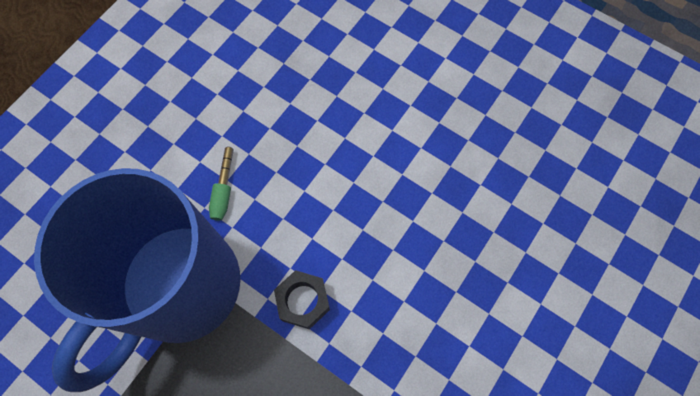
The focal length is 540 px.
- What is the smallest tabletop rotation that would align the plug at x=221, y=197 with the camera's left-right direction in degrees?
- Approximately 84°.
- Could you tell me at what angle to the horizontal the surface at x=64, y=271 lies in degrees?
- Approximately 90°.
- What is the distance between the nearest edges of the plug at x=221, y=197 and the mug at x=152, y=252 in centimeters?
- Approximately 0.7 cm.
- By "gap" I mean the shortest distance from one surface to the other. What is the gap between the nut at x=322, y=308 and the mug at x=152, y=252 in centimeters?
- Approximately 2.5 cm.
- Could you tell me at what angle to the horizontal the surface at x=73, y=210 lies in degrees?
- Approximately 90°.
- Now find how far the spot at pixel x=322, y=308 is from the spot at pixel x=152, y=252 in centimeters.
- Approximately 12.3 cm.
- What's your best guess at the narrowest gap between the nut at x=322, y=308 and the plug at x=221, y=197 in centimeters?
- Approximately 6.3 cm.
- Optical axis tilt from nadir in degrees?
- Approximately 19°.
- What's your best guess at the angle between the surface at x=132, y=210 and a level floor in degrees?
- Approximately 90°.
